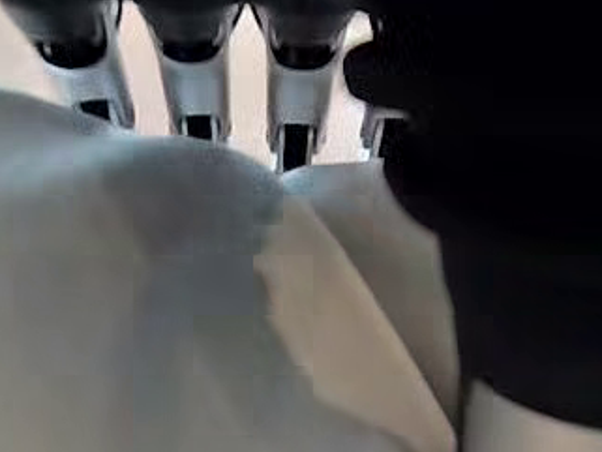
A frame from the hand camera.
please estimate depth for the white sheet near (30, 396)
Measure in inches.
roughly 3.5in
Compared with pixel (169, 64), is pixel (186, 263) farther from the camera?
no
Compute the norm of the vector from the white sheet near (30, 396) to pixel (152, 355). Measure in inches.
roughly 0.8in
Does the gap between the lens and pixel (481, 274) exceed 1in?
yes
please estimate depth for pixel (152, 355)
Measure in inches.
roughly 3.8in
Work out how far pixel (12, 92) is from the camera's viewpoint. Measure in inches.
roughly 4.9in
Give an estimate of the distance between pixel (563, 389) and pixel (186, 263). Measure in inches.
roughly 2.6in
